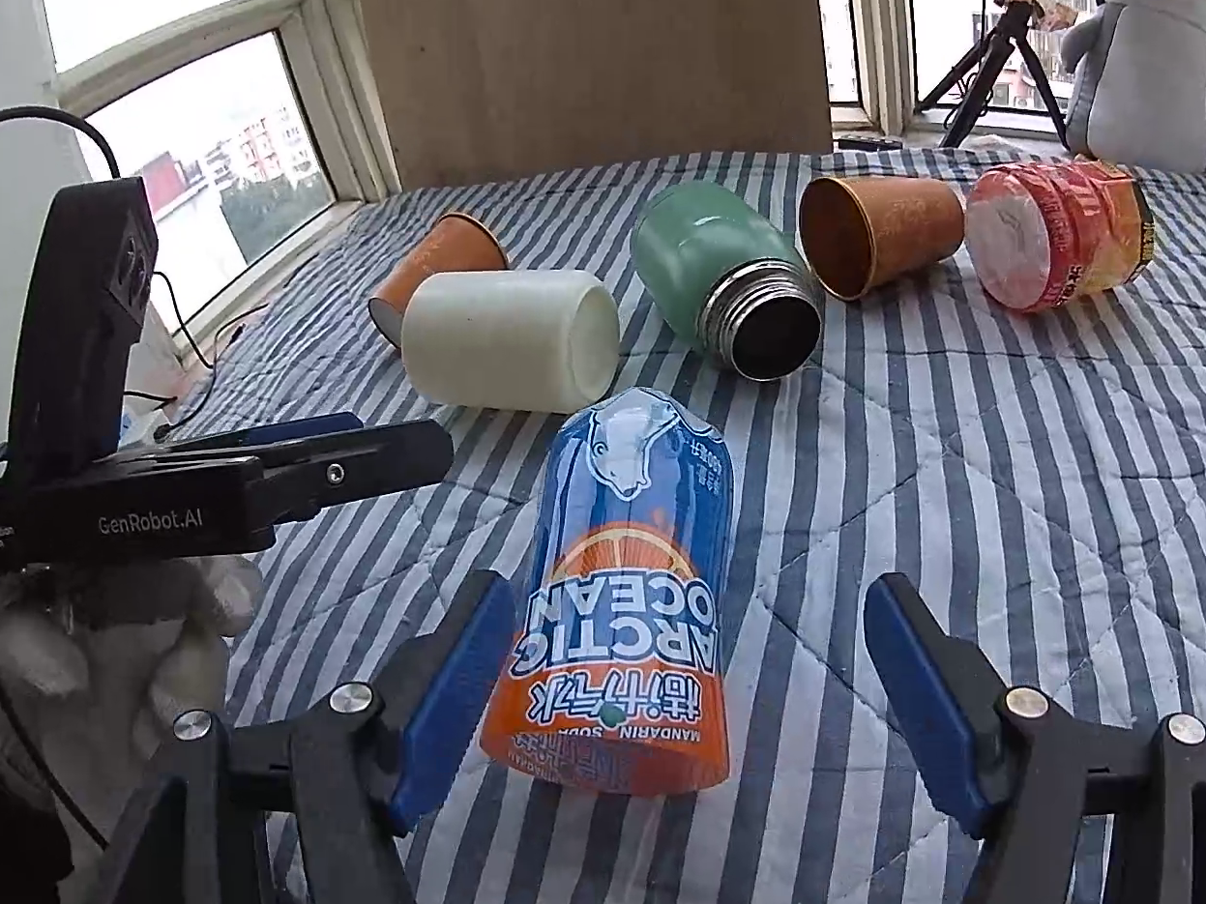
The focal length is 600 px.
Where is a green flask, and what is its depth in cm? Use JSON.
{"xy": [723, 279], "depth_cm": 26.2}
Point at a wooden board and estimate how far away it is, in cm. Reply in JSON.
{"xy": [588, 14], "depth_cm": 51.8}
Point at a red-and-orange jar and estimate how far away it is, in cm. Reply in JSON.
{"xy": [1057, 236], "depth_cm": 24.8}
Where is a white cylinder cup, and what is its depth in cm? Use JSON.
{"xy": [511, 352], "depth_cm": 26.7}
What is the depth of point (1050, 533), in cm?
19.6
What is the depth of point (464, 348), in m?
0.27
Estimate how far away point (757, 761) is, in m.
0.16
